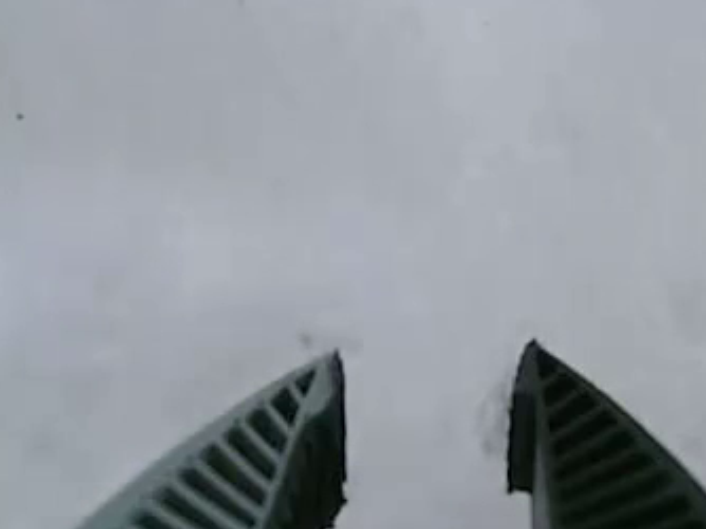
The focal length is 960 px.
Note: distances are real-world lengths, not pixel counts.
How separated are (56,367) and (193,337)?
0.024 m

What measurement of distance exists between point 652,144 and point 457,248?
3.9 cm

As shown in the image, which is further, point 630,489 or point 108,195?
point 108,195

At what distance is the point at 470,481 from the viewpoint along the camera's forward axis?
0.595 ft

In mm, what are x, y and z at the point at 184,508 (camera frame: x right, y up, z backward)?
(-17, -25, -100)

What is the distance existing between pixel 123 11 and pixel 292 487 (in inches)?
3.56

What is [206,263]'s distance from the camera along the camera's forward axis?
0.169 meters

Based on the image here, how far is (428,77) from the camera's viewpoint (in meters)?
0.164

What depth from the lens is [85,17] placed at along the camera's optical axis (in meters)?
0.158

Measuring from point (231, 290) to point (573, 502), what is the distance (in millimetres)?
86

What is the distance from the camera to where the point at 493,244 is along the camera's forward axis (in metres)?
0.172

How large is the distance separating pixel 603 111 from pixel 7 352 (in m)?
0.112

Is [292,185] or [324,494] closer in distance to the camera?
[324,494]

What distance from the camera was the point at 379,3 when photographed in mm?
161

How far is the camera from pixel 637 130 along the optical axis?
169 mm

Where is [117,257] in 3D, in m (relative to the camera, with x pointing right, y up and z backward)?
(-0.041, 0.001, -0.167)

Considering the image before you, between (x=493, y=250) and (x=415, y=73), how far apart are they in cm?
3.5

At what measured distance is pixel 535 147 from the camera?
16.9 centimetres

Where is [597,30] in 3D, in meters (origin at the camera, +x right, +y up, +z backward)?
(0.043, 0.041, -0.165)

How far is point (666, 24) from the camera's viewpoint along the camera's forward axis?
0.165 meters

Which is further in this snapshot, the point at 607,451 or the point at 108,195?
the point at 108,195
